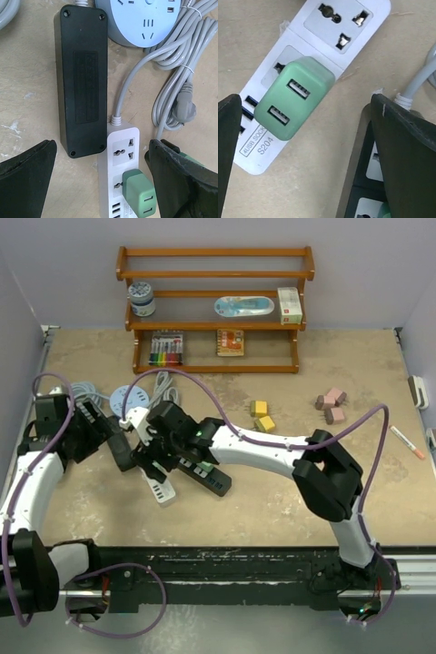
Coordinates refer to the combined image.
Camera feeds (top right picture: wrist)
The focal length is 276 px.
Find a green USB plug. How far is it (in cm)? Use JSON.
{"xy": [294, 98], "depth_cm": 14.2}
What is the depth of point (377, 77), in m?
0.215
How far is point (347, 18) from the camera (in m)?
0.180
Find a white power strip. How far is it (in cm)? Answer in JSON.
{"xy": [333, 19], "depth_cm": 18.0}
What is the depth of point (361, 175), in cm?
19.5
